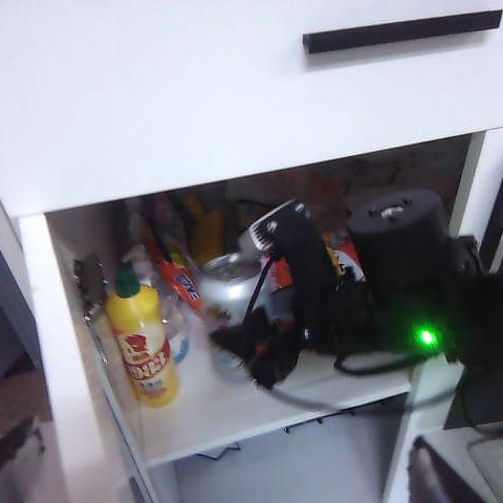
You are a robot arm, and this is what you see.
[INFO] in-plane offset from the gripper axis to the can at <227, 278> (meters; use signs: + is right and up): -0.024, -0.137
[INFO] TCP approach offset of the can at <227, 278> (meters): 0.281
